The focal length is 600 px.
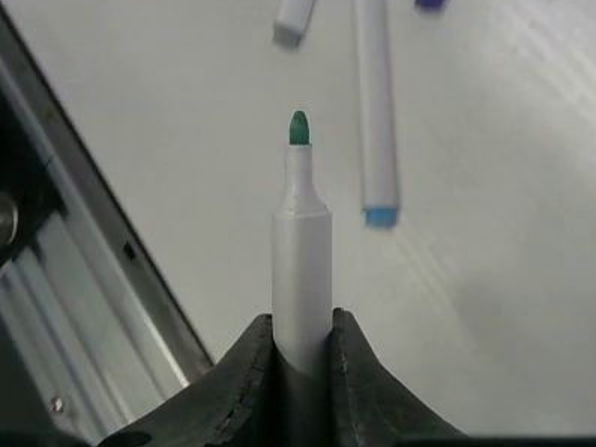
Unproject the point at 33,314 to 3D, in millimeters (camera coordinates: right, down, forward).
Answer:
(-140, 48, 318)

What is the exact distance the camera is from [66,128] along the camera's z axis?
31.2 centimetres

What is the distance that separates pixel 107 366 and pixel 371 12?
202 millimetres

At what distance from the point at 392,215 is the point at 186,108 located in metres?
0.110

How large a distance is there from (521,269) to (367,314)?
5.9 centimetres

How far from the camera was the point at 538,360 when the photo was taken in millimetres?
190

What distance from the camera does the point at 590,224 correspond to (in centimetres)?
18.3

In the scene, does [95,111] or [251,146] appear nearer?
[251,146]

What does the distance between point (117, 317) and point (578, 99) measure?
22.0 centimetres

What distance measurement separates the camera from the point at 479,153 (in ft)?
0.660

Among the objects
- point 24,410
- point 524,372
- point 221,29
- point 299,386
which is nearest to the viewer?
point 299,386

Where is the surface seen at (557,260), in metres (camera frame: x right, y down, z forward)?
(0.084, 0.012, 0.187)

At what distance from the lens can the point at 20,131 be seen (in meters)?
0.319

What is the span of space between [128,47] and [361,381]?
9.49 inches

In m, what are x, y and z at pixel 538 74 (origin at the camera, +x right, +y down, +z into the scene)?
(0.079, -0.049, 0.192)

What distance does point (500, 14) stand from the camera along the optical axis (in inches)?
7.81

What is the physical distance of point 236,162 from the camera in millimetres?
255

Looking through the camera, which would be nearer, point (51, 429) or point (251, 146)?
point (251, 146)

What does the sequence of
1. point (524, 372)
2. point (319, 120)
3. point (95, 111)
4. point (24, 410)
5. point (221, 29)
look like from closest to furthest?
point (524, 372)
point (319, 120)
point (221, 29)
point (95, 111)
point (24, 410)

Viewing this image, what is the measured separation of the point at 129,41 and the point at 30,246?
12.1cm

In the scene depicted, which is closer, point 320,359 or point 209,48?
point 320,359

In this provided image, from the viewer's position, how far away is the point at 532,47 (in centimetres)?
19.3

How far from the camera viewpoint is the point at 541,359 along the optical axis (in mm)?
189
